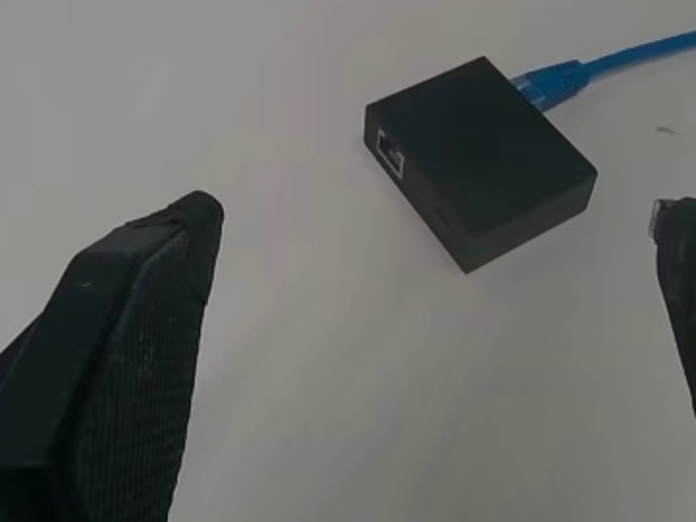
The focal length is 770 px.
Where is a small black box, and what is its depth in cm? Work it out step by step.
Location: (481, 164)
Opposite edges: (424, 83), (539, 233)
Span in the image = √((539 − 424)² + (233 − 83)²) = 189 px
True span ≈ 5.6 cm
Depth = focal length × true span ÷ span in the image = 770 × 5.6 ÷ 189 = 22.8 cm
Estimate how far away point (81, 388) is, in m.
0.062
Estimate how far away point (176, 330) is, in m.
0.083
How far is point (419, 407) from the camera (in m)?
0.183
